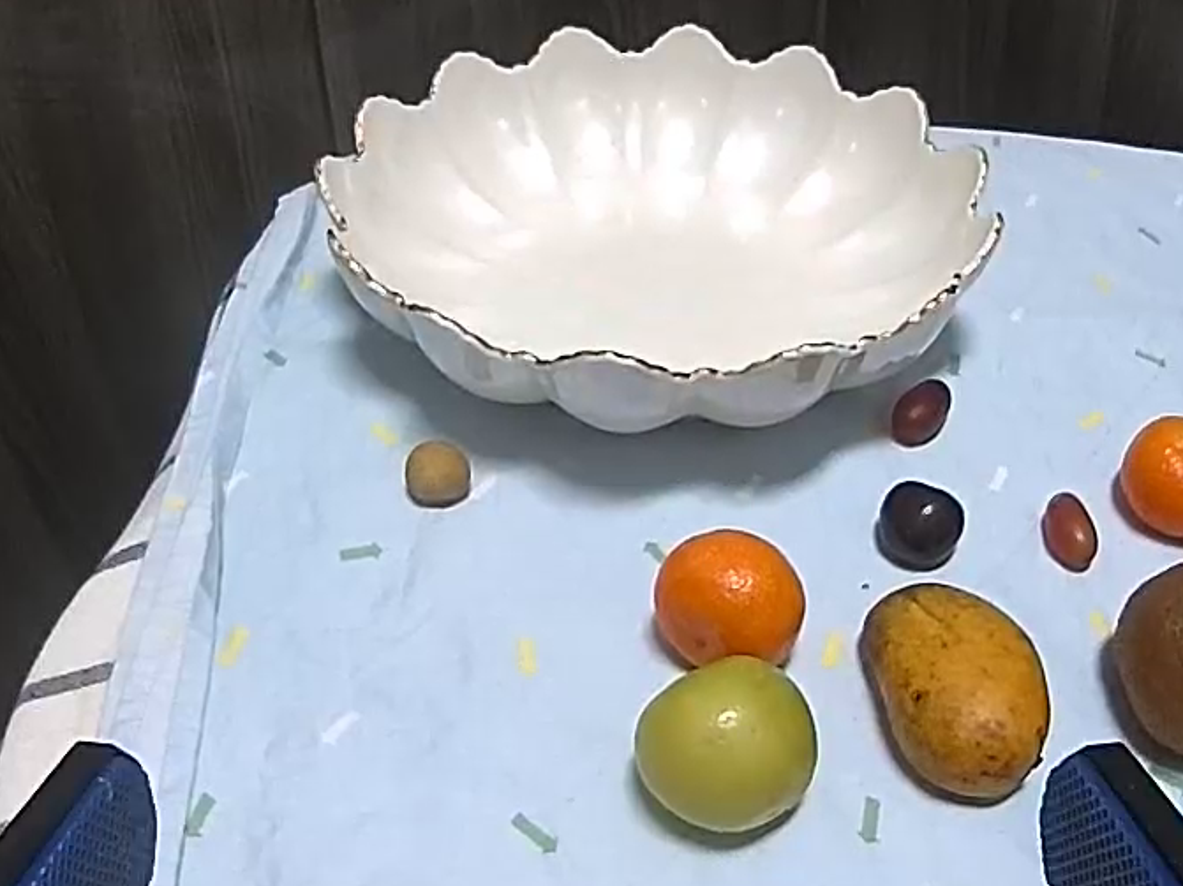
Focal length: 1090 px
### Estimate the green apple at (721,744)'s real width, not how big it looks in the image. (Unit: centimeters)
4.7 cm

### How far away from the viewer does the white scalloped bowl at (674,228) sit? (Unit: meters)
0.521 m

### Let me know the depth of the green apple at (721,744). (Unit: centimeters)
26.3 cm

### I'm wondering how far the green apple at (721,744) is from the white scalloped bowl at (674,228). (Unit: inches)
12.4 in

